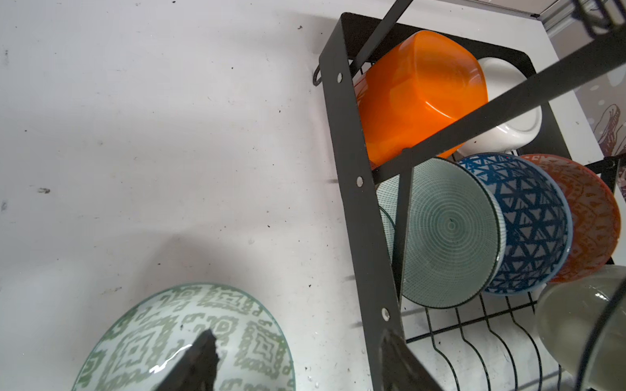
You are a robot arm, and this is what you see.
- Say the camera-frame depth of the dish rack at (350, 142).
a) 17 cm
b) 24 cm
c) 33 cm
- b
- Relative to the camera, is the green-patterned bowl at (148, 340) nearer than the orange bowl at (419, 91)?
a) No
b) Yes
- b
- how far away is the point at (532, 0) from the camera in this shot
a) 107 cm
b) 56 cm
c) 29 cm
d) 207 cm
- b
